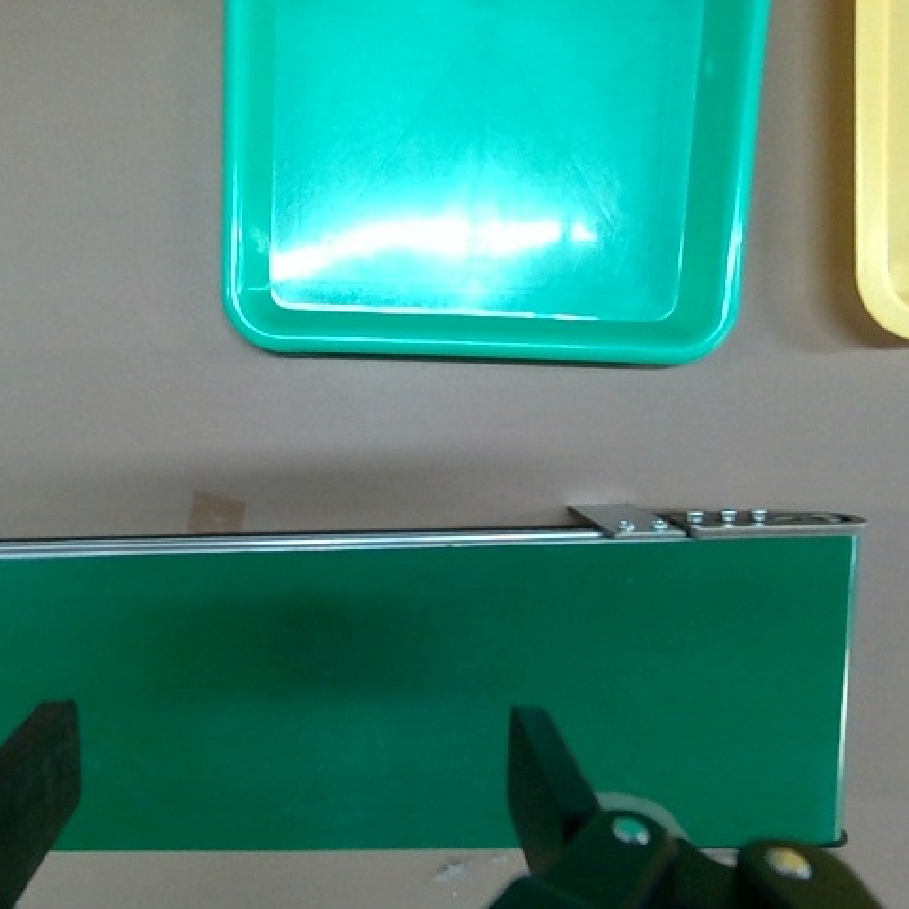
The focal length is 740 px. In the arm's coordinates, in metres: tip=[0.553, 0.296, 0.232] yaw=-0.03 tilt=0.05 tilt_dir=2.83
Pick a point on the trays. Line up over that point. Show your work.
Trays: pixel (478, 173)
Where the gripper would land: (340, 553)
Offset right in the picture ≈ 0.070 m
Offset up in the picture ≈ 0.181 m
Picture right, in the arm's axes = (cos(yaw), sin(yaw)) = (cos(-0.03), sin(-0.03)) = (1.000, -0.030)
Picture up, in the arm's axes = (-sin(yaw), cos(yaw)) = (0.030, 1.000)
Move = offset right · picture right + offset up · picture up = 0.070 · (1.000, -0.030) + 0.181 · (0.030, 1.000) = (0.075, 0.179) m
Target = tip + move = (0.553, 0.296) + (0.075, 0.179) = (0.628, 0.475) m
Distance to move = √(0.075² + 0.179²) = 0.194 m
Lined up to begin with (within 0.02 m)? 0.194 ≥ 0.02, so no
